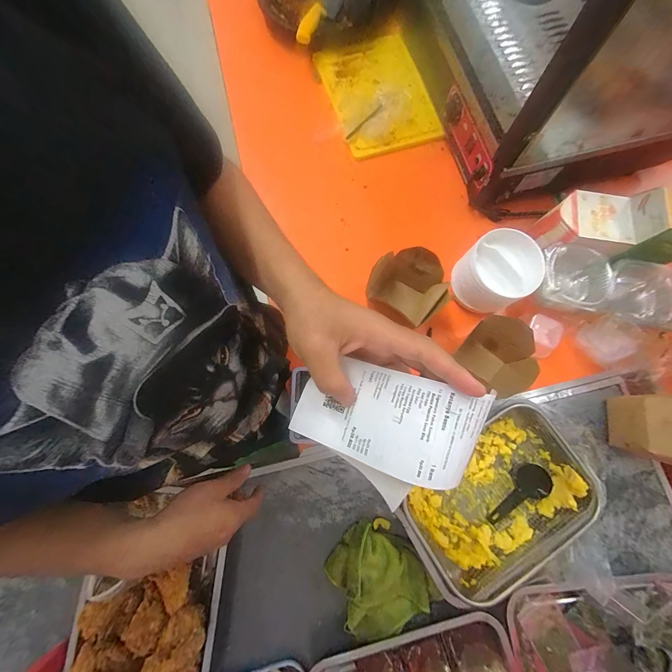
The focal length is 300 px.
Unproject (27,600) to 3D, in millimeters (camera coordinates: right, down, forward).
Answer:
(-522, 448, 500)

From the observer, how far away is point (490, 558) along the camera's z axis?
484 mm

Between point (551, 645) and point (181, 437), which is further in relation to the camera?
point (551, 645)

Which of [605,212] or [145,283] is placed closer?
[145,283]

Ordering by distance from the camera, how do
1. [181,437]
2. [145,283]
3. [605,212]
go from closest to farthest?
[145,283] → [181,437] → [605,212]

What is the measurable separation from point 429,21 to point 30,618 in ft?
4.694

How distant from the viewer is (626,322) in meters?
0.547

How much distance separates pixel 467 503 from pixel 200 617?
1.524 ft

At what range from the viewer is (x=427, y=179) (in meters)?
0.699

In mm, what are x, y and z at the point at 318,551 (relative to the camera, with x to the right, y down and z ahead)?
(-30, 372, 509)

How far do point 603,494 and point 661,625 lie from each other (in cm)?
19.8

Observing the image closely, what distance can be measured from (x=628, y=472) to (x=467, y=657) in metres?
0.420

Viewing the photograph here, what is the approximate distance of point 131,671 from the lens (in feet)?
1.382

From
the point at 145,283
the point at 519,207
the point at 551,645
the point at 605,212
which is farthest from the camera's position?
the point at 519,207

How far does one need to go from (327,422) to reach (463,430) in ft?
0.360

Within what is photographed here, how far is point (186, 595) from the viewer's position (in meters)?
0.455

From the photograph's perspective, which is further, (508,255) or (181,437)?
(508,255)

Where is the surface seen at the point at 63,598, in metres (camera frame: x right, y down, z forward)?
(-0.465, 0.449, 0.505)

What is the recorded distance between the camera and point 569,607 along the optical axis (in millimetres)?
486

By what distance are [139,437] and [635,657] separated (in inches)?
30.93

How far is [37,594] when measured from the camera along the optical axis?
0.504 m

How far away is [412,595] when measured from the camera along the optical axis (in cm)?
47.7

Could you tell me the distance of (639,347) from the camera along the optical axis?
550 millimetres
